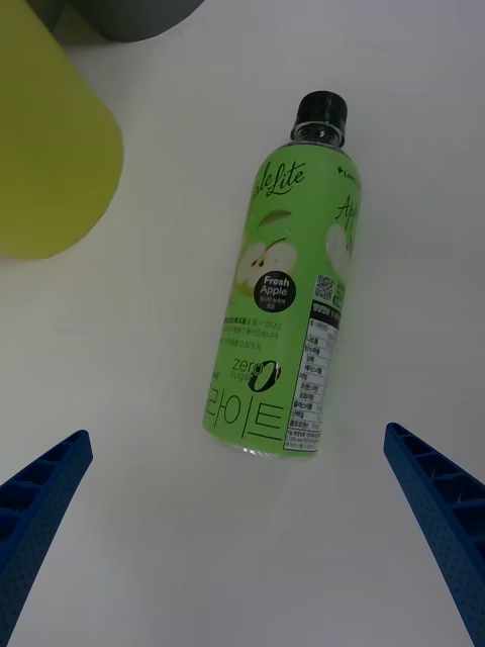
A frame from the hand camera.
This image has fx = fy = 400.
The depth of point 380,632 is 20.1cm.
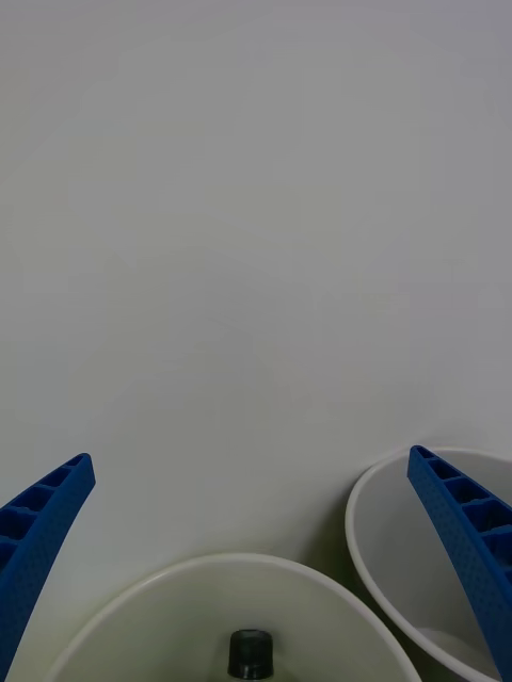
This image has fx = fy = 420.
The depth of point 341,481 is 35.5cm.
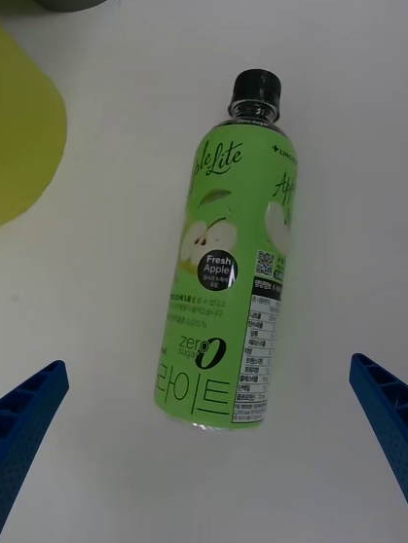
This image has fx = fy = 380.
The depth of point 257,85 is 22.5cm.
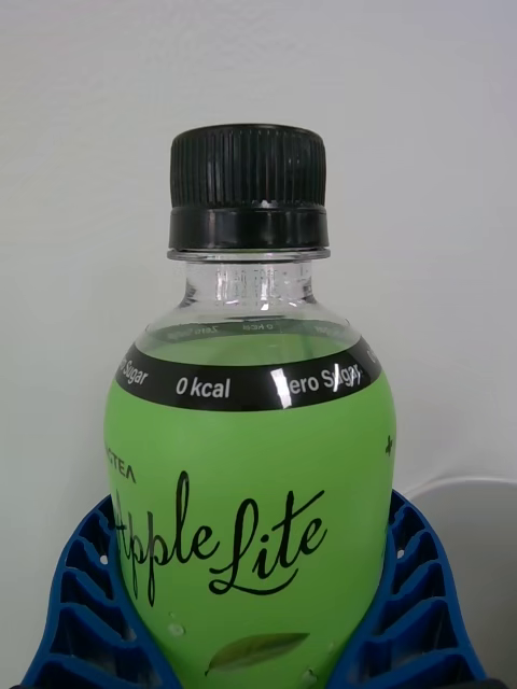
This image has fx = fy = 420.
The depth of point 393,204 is 27.8cm.
